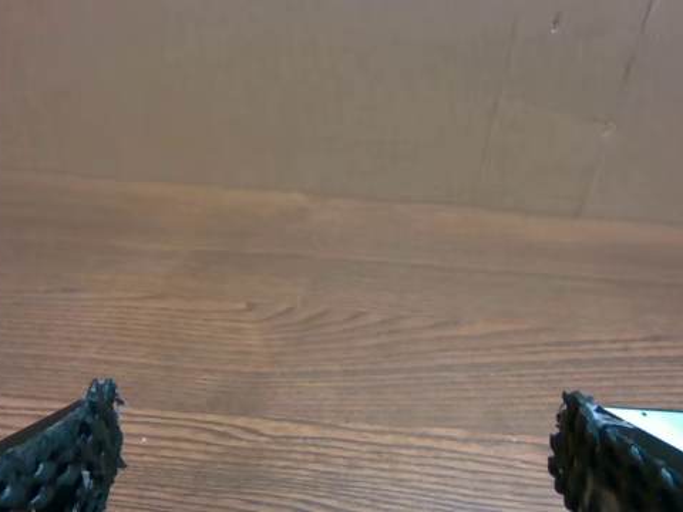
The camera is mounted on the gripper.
Query: After going 30 centimeters forward, am I still short of the phone? (yes/no)
Result: No.
Query: Is the phone left or right of the gripper, and by how much? (Unit: cm) No need to be exact.
Result: Right by 22 centimeters.
